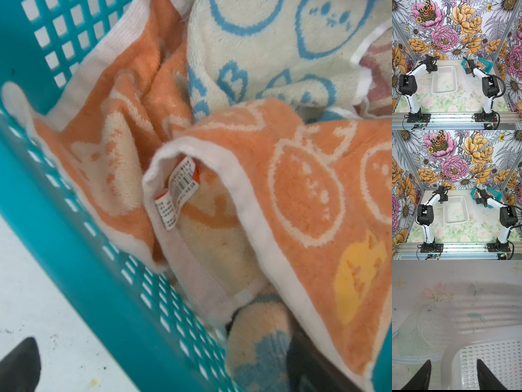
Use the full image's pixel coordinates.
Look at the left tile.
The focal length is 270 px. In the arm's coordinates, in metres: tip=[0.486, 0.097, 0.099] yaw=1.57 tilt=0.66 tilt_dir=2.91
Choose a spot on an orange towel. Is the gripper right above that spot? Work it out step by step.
Orange towel: pixel (327, 194)
Going straight down, the gripper lands at: (160, 351)
Gap right in the picture: about 0.081 m
Gap up in the picture: about 0.056 m
Picture right, in the arm's axes = (cos(yaw), sin(yaw)) = (cos(1.57), sin(1.57)) = (0.001, 1.000)
Picture up, in the arm's axes = (-sin(yaw), cos(yaw)) = (-1.000, 0.001)
Move = gap right * picture right + gap up * picture up = 0.081 * (0.001, 1.000) + 0.056 * (-1.000, 0.001) = (-0.056, 0.081) m
New position = tip + move = (0.486, 0.097) + (-0.056, 0.081) = (0.430, 0.178) m
Length of the move = sqrt((-0.056)^2 + 0.081^2) = 0.098 m
Lined up (within 0.02 m)? 0.098 >= 0.02, so no
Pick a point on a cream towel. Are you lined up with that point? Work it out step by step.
Cream towel: pixel (285, 27)
Going straight down, the gripper lands at: (160, 351)
Gap right in the picture: about 0.080 m
Gap up in the picture: about 0.154 m
Picture right, in the arm's axes = (cos(yaw), sin(yaw)) = (cos(1.57), sin(1.57)) = (0.001, 1.000)
Picture up, in the arm's axes = (-sin(yaw), cos(yaw)) = (-1.000, 0.001)
Move = gap right * picture right + gap up * picture up = 0.080 * (0.001, 1.000) + 0.154 * (-1.000, 0.001) = (-0.154, 0.080) m
New position = tip + move = (0.486, 0.097) + (-0.154, 0.080) = (0.332, 0.177) m
Length of the move = sqrt((-0.154)^2 + 0.080^2) = 0.174 m
Lined up (within 0.02 m)? 0.174 >= 0.02, so no
